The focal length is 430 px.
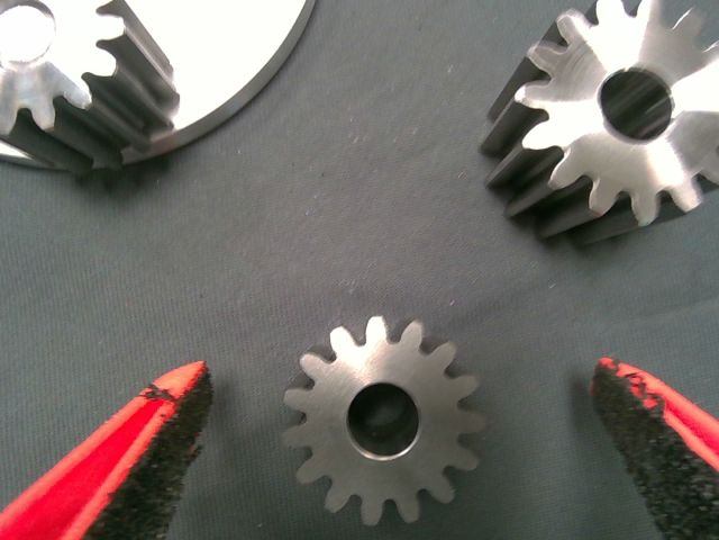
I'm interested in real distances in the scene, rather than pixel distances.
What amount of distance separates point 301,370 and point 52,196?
82mm

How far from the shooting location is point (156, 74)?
99 mm

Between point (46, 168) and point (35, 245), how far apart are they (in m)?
0.021

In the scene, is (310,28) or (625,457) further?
(310,28)

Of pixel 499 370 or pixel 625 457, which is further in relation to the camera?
pixel 499 370

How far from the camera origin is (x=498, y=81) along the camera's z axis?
0.390 feet

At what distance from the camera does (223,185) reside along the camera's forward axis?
115 millimetres

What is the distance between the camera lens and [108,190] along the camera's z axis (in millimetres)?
115

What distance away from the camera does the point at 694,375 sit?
4.43 inches

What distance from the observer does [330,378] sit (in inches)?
3.48

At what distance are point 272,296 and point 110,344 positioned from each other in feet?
0.144

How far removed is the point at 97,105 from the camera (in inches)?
3.32

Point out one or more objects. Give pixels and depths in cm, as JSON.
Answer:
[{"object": "larger gear", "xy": [620, 113], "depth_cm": 9.6}]

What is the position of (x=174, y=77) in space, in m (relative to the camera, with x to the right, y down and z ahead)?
(-0.050, -0.048, 0.111)

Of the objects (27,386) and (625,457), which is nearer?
(625,457)

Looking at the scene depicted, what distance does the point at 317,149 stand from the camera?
0.382 ft

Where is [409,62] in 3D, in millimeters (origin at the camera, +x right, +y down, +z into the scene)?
(12, -56, 119)
